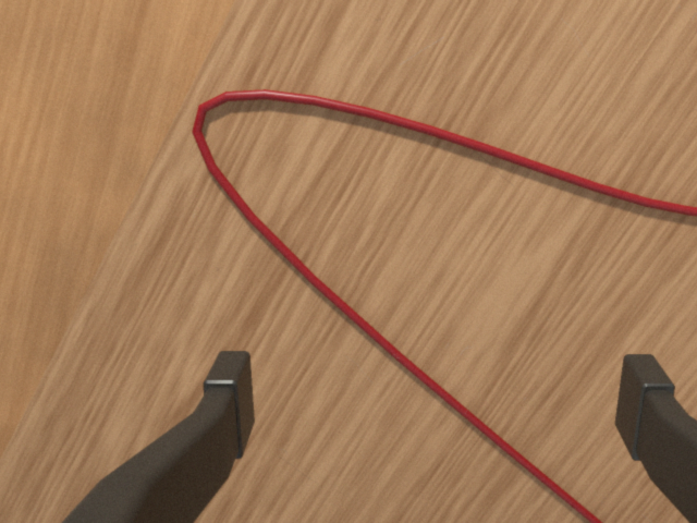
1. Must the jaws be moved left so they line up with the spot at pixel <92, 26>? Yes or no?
Yes
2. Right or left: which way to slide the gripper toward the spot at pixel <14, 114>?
Left
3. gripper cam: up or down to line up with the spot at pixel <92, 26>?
Up
